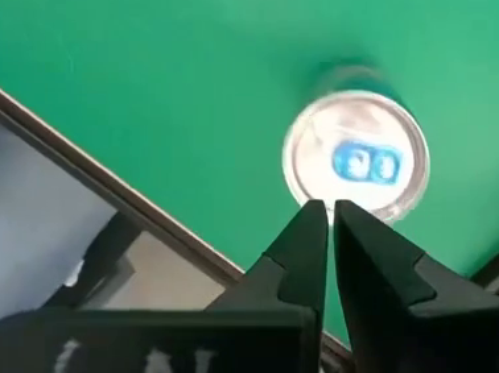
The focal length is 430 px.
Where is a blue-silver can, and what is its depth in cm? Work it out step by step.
Location: (355, 144)
Edges: (289, 131), (428, 151)
Span in pixels = sqrt((428 - 289)^2 + (151 - 131)^2) = 140 px
Real span ≈ 5.1 cm
Distance = focal length * real span / span in pixels = 430 * 5.1 / 140 = 15.7 cm
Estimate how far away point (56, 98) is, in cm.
31.1
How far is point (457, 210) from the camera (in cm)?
29.8
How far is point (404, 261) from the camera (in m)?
0.072
